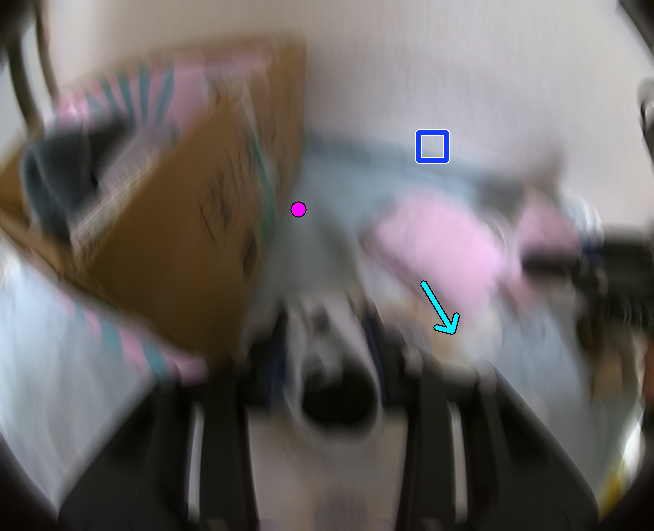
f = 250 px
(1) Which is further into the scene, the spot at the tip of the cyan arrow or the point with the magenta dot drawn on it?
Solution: the point with the magenta dot drawn on it
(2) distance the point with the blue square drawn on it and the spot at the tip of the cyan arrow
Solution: 16.4 cm
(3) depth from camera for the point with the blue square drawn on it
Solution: 19.8 cm
